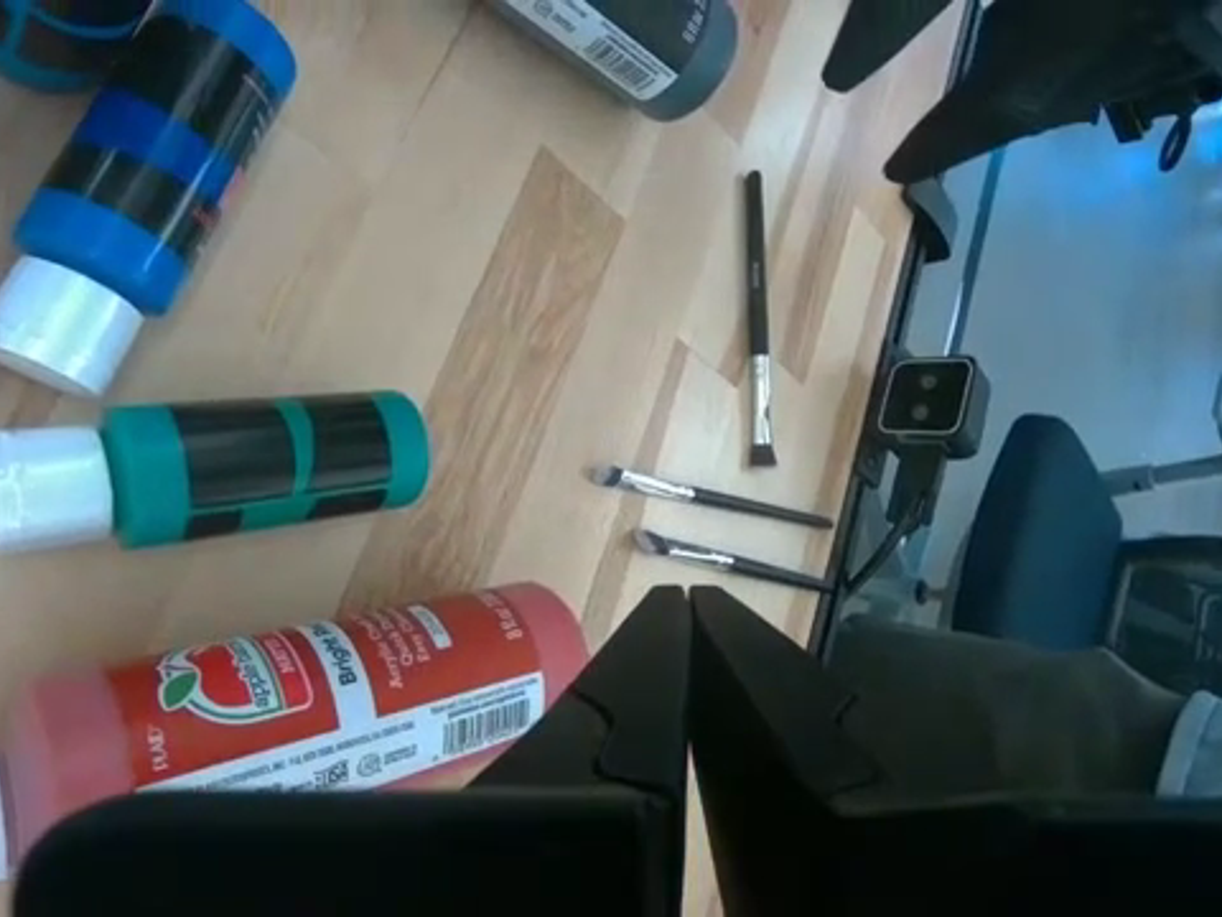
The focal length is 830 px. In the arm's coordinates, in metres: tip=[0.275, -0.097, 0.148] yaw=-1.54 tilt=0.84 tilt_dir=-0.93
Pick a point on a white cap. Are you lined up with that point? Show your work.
White cap: at (57, 327)
Where the gripper would land if lowered straight down: (272, 576)
Gap right in the picture: about -0.057 m
Gap up in the picture: about 0.055 m
Picture right, in the arm's axes = (cos(yaw), sin(yaw)) = (cos(-1.54), sin(-1.54)) = (0.031, -1.000)
Picture up, in the arm's axes = (-sin(yaw), cos(yaw)) = (1.000, 0.031)
Move = gap right * picture right + gap up * picture up = -0.057 * (0.031, -1.000) + 0.055 * (1.000, 0.031) = (0.053, 0.059) m
Goal = tip + move = (0.275, -0.097) + (0.053, 0.059) = (0.328, -0.038) m
Length of the move = sqrt(0.053^2 + 0.059^2) = 0.079 m
Lined up (within 0.02 m)? 0.079 >= 0.02, so no
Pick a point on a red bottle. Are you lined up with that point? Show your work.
Red bottle: at (380, 699)
Where the gripper would land if lowered straight down: (272, 576)
Gap right in the picture: about 0.011 m
Gap up in the picture: about -0.028 m
Picture right, in the arm's axes = (cos(yaw), sin(yaw)) = (cos(-1.54), sin(-1.54)) = (0.031, -1.000)
Picture up, in the arm's axes = (-sin(yaw), cos(yaw)) = (1.000, 0.031)
Move = gap right * picture right + gap up * picture up = 0.011 * (0.031, -1.000) + (-0.028) * (1.000, 0.031) = (-0.028, -0.012) m
Goal = tip + move = (0.275, -0.097) + (-0.028, -0.012) = (0.247, -0.109) m
Length of the move = sqrt((-0.028)^2 + (-0.012)^2) = 0.030 m
Lined up (within 0.02 m)? 0.030 >= 0.02, so no
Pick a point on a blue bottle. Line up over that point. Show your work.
Blue bottle: at (120, 217)
Where the gripper would land if lowered straight down: (272, 576)
Gap right in the picture: about -0.048 m
Gap up in the picture: about 0.081 m
Picture right, in the arm's axes = (cos(yaw), sin(yaw)) = (cos(-1.54), sin(-1.54)) = (0.031, -1.000)
Picture up, in the arm's axes = (-sin(yaw), cos(yaw)) = (1.000, 0.031)
Move = gap right * picture right + gap up * picture up = -0.048 * (0.031, -1.000) + 0.081 * (1.000, 0.031) = (0.080, 0.051) m
Goal = tip + move = (0.275, -0.097) + (0.080, 0.051) = (0.355, -0.046) m
Length of the move = sqrt(0.080^2 + 0.051^2) = 0.095 m
Already lined up (within 0.02 m)? 0.095 >= 0.02, so no
